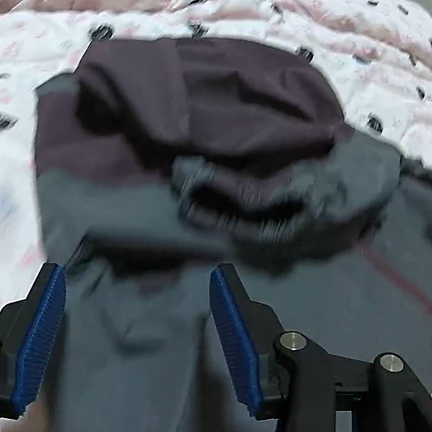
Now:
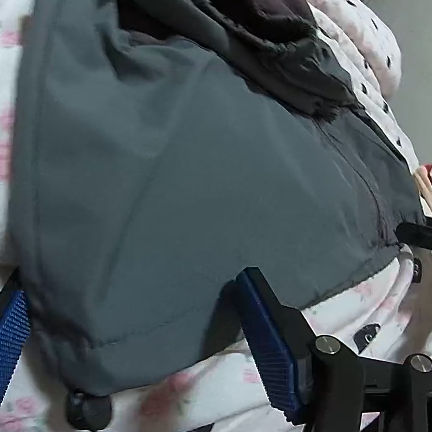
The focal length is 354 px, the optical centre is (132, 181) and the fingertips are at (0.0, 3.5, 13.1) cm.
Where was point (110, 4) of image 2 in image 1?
[103, 277]
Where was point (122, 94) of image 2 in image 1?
[132, 392]
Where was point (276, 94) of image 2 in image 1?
[306, 252]
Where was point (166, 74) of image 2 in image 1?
[169, 344]
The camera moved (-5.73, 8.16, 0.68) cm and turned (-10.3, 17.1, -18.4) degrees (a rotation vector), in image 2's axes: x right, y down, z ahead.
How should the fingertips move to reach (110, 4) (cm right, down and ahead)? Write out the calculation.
In image 1: (103, 277)
Lens distortion: too large to triangulate
Depth by eye ≈ 13.5 cm
Right of the camera ≈ -0.9 cm
Down from the camera ≈ -7.5 cm
From the fingertips = (right, down, depth) - fingertips = (-0.9, -7.5, 13.5) - (0.0, 3.5, 13.1) = (-0.9, -11.0, 0.4) cm
Between the fingers? no
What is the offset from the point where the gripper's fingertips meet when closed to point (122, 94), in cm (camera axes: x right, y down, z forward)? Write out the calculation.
In image 1: (132, 392)
Lens distortion: too large to triangulate
Depth by eye ≈ 12.2 cm
Right of the camera = (x - centre x) × depth / focal length = (122 - 132) × 12.2 / 354 = -0.3 cm
Down from the camera = (y - centre y) × depth / focal length = (94 - 181) × 12.2 / 354 = -3.0 cm
From the fingertips = (right, down, depth) - fingertips = (-0.3, -3.0, 12.2) - (0.0, 3.5, 13.1) = (-0.3, -6.5, -0.9) cm
Between the fingers? no
